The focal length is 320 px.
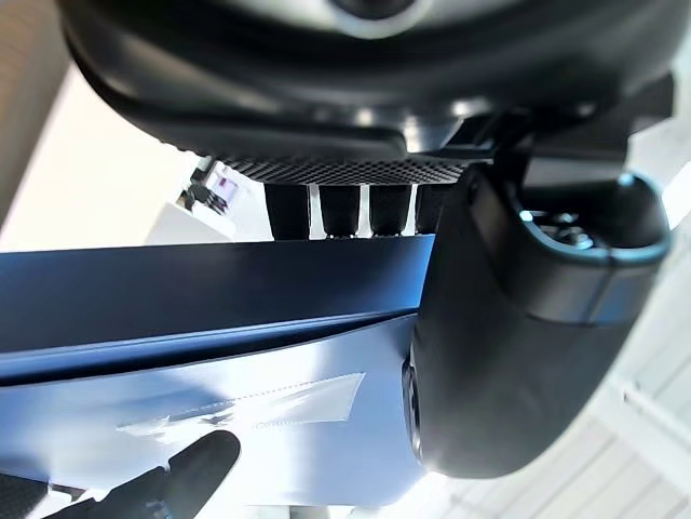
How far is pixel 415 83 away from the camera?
0.047 metres

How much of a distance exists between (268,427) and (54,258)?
84mm

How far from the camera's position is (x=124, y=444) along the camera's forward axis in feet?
0.358

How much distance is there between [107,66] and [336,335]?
0.065 meters

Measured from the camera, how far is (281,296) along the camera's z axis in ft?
0.264

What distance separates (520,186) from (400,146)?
2.3cm

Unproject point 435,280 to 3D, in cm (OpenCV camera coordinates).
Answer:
(1.5, 0.1, 6.4)

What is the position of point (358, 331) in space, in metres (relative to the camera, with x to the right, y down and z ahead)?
(0.000, 0.014, 0.082)

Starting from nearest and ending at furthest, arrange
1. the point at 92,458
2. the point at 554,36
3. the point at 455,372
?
the point at 554,36
the point at 455,372
the point at 92,458

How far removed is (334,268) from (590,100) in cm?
6.2

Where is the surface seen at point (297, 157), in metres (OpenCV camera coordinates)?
(-0.013, -0.024, 0.066)

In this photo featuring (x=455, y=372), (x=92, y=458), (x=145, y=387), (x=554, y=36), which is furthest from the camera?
(x=92, y=458)

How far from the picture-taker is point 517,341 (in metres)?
0.050

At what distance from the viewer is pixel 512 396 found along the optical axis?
0.058 metres

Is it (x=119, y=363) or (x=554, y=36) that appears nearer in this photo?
(x=554, y=36)

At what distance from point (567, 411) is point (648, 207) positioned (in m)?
0.039

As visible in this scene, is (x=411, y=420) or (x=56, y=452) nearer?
(x=411, y=420)

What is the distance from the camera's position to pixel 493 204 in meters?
0.047

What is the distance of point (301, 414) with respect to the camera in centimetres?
11.5

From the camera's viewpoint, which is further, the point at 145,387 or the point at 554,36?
the point at 145,387

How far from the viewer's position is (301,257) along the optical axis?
3.44 inches

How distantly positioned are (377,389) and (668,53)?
0.335 ft

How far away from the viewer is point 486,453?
0.069 meters
